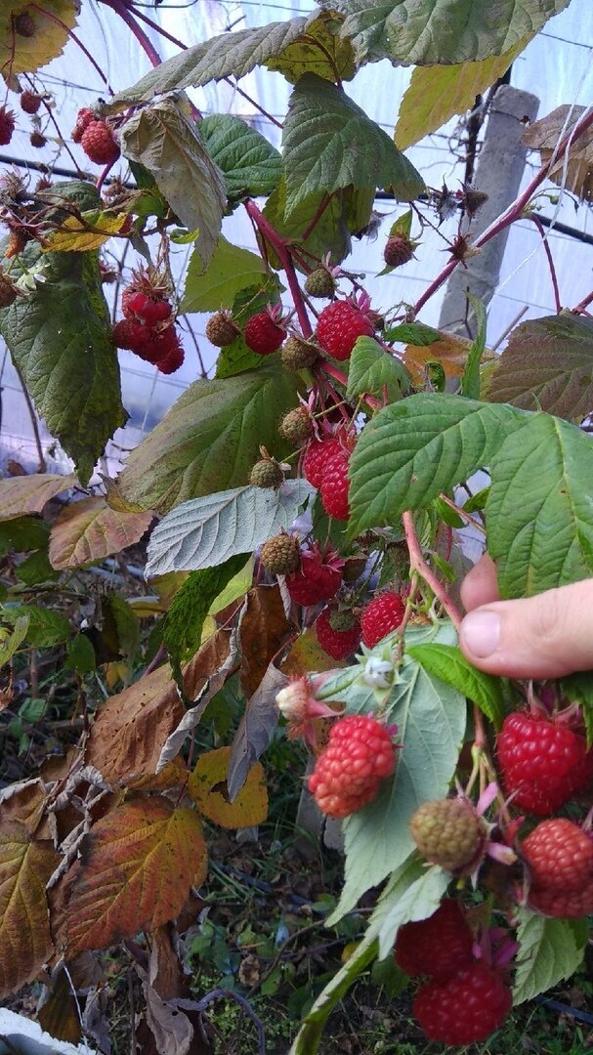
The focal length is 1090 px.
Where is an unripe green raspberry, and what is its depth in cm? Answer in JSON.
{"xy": [448, 833], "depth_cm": 24.4}
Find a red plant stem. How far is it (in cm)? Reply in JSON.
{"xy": [282, 261], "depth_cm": 41.1}
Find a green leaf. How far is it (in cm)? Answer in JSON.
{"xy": [212, 62], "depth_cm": 38.8}
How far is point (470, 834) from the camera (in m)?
0.245
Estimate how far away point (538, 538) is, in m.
0.278
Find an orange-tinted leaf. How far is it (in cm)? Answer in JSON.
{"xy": [133, 873], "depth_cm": 42.2}
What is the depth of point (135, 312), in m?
0.436
